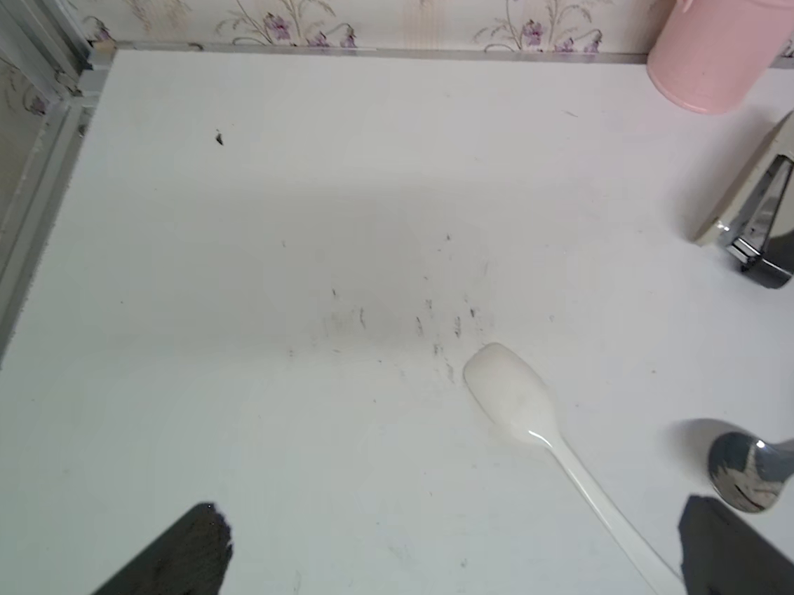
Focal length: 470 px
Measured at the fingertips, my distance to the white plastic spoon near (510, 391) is 20.3 centimeters.
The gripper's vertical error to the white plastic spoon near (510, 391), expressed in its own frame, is 11.5 centimeters down.
